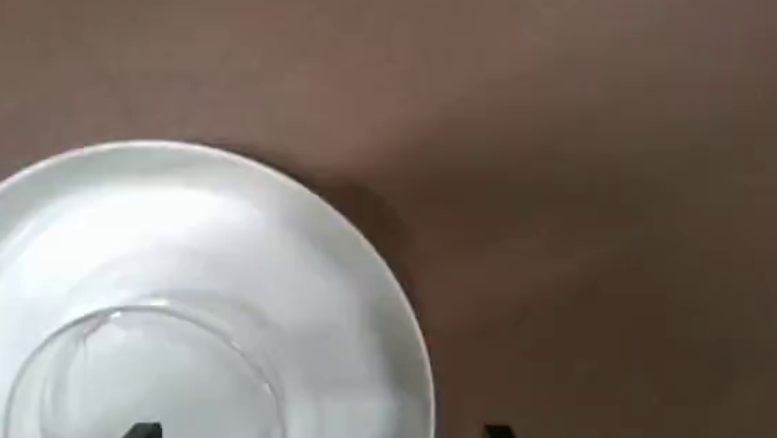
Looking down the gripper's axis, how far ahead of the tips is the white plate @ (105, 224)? about 1.2in
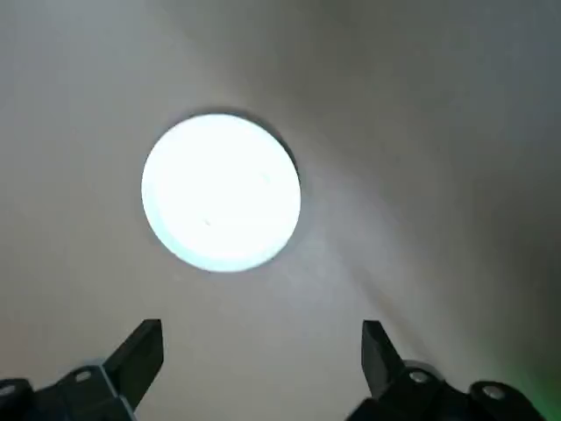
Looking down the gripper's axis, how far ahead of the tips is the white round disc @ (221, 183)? about 10.0in
